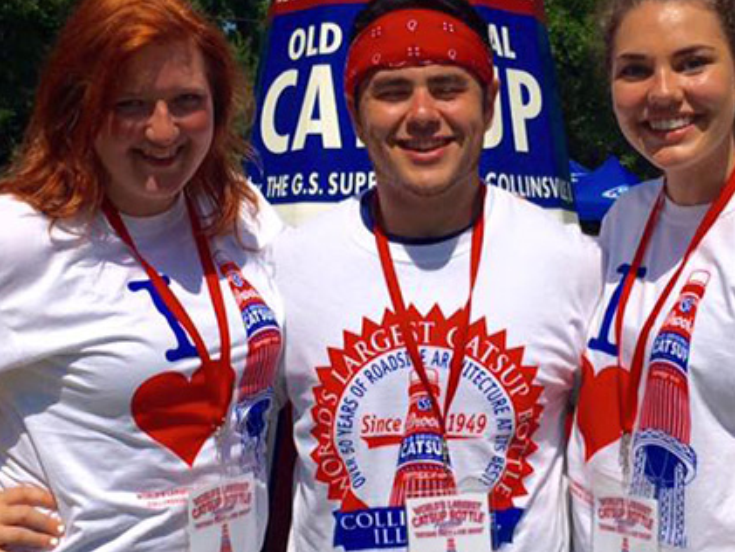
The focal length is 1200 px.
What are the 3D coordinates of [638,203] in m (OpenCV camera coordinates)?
(0.60, -0.16, 2.64)

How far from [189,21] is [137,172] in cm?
31

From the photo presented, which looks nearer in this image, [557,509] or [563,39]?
[557,509]

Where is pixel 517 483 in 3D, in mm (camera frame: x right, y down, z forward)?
(301, 415, 2399)

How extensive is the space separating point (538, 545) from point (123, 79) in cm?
122

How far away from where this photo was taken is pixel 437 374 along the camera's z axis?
2.37 meters

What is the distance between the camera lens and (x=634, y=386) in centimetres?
234

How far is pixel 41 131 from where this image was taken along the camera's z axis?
2349mm

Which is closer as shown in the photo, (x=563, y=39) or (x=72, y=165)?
(x=72, y=165)

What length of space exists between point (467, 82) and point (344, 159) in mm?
1374

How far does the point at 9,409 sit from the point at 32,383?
82mm

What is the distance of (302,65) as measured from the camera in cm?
396

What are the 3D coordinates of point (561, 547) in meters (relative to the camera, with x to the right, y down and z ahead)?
(0.39, 0.55, 2.42)

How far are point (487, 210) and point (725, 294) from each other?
0.54m

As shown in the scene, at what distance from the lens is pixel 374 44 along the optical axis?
8.23 ft

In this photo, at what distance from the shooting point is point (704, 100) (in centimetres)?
227

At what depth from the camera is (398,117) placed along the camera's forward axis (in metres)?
2.43

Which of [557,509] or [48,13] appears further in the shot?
[48,13]

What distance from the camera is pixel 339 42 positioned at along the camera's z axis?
386cm

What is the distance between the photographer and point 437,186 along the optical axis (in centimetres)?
239

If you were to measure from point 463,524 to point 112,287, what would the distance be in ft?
2.66
